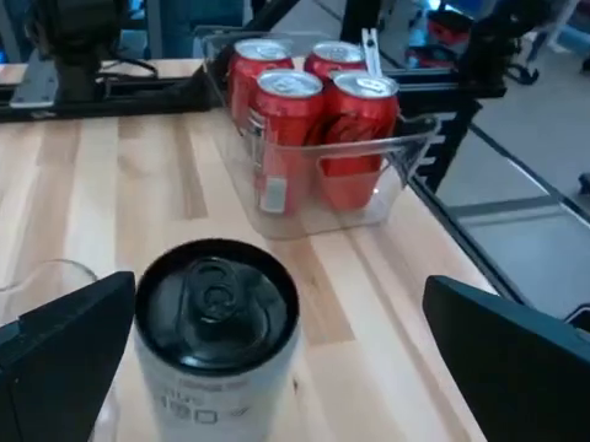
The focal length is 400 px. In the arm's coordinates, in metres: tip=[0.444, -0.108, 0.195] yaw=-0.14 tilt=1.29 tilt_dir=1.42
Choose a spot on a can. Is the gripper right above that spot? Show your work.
Can: at (215, 325)
Where the gripper would land: (276, 348)
Offset right in the image ≈ -0.019 m
Offset up in the image ≈ 0.006 m
Image right, in the arm's axes = (cos(yaw), sin(yaw)) = (cos(-0.14), sin(-0.14)) = (0.990, -0.140)
Image up, in the arm's axes = (-sin(yaw), cos(yaw)) = (0.140, 0.990)
Move = offset right * image right + offset up * image up = -0.019 * (0.990, -0.140) + 0.006 * (0.140, 0.990) = (-0.018, 0.009) m
Goal = tip + move = (0.444, -0.108) + (-0.018, 0.009) = (0.426, -0.099) m
Length of the move = sqrt((-0.018)^2 + 0.009^2) = 0.02012 m
Lined up (within 0.02 m)? 0.02012 >= 0.02, so no
